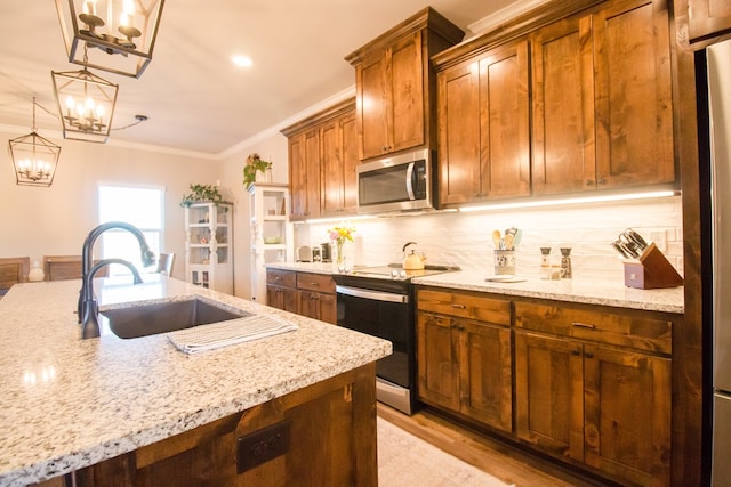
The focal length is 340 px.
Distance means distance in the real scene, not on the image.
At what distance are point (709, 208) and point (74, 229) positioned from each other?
20.9ft

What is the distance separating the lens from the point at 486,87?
2.27 meters

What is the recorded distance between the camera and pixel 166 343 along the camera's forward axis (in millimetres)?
921

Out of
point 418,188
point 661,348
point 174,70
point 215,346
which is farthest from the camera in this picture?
point 174,70

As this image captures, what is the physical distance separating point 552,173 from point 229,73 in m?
2.91

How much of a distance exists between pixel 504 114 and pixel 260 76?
2327 millimetres

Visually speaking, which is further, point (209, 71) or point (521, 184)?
point (209, 71)

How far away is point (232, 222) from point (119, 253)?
5.61ft

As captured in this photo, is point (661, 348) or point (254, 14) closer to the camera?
point (661, 348)

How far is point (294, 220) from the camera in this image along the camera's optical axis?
4211 mm

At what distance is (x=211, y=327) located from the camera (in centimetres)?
105

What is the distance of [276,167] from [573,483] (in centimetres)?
445

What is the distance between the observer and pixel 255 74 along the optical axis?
323cm

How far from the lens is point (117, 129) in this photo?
429 centimetres

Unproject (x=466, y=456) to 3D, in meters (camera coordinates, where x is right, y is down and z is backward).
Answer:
(0.56, 1.19, -1.90)

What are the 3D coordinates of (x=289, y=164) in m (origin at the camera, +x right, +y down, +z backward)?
(-0.95, -0.98, -4.25)

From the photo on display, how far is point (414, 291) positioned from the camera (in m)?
2.35

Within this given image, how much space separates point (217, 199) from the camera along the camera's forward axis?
5.55 metres

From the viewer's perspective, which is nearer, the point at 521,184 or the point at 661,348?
the point at 661,348

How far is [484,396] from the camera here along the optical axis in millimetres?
1980

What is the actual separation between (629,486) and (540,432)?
39cm

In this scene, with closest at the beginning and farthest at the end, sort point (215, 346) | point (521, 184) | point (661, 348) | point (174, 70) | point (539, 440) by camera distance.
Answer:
point (215, 346), point (661, 348), point (539, 440), point (521, 184), point (174, 70)

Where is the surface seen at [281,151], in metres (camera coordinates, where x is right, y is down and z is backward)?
(-1.16, -1.28, -4.70)
